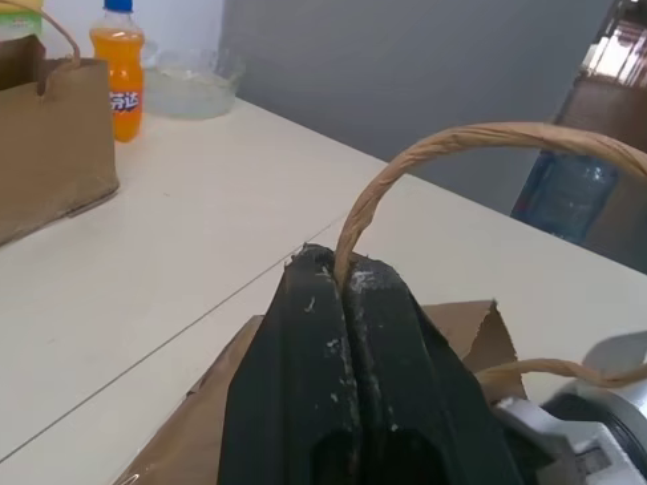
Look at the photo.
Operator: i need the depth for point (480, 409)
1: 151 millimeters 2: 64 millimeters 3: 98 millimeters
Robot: 2: 64 millimeters
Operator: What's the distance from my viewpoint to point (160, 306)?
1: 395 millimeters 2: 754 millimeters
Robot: 1: 395 millimeters
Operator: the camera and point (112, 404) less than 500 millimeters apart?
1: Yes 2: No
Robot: 1: Yes
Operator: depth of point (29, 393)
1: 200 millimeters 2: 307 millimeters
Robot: 2: 307 millimeters
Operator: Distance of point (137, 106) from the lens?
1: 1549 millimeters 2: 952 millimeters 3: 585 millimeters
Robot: 3: 585 millimeters
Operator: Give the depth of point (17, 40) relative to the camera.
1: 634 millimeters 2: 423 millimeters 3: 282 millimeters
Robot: 2: 423 millimeters
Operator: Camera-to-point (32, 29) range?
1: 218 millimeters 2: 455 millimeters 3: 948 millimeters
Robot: 2: 455 millimeters
